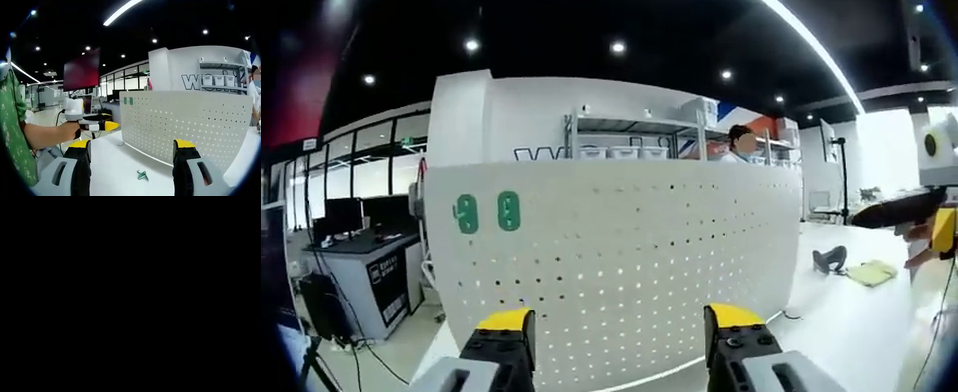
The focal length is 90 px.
- Please tell me the depth of point (126, 107) as seen from the camera. I need it in inches.
- 20.3 in
- I'd like to know the distance between the white table at (114, 163) and the white perforated mounting plate at (183, 122). I need it in inches.
- 15.6 in
- please estimate depth for the white table at (114, 163)
I need it in inches.
- 14.5 in
- Point (130, 158) is further than point (197, 92) by how much? I need it in inches.
- 7.2 in
- What's the camera's distance to the white perforated mounting plate at (183, 122)? I need it in inches.
- 11.0 in
- Estimate the camera's range to point (102, 165). I need it in inches.
- 13.5 in
- Looking at this photo, what's the depth of point (83, 86)? I need it in inches.
- 27.0 in
- What's the camera depth reading for point (144, 70)? I need it in inches.
- 151.8 in
